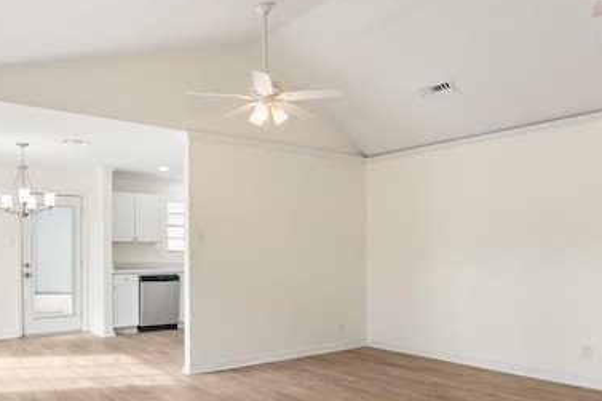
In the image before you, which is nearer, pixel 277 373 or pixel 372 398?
pixel 372 398

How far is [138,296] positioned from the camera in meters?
8.35

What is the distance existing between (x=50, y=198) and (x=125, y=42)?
3.21 meters

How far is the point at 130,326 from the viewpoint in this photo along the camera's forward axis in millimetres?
8244

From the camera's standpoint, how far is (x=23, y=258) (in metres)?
7.89

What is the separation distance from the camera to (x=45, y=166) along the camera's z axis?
8123mm

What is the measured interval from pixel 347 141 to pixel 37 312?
203 inches

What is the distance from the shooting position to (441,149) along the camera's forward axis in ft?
20.5

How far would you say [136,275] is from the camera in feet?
27.5

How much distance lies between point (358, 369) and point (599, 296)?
2452 mm

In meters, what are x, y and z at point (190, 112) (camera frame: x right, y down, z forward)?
(-1.11, -0.87, 5.65)

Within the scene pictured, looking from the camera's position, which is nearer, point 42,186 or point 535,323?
point 535,323

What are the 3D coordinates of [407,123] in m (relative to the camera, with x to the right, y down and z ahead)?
(1.22, -0.85, 6.18)

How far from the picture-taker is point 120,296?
26.9 ft

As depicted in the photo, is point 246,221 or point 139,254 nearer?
point 246,221

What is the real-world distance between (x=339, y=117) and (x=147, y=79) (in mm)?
2351

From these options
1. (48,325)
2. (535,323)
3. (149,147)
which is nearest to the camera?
(535,323)

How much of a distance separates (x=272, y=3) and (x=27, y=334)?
6.10m

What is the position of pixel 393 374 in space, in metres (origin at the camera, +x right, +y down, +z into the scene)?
(0.95, 1.78, 5.35)

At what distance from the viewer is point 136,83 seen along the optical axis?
17.5 feet

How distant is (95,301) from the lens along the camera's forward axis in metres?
8.24

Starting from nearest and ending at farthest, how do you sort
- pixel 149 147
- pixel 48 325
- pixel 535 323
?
1. pixel 535 323
2. pixel 149 147
3. pixel 48 325

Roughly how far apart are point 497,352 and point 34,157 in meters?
6.22
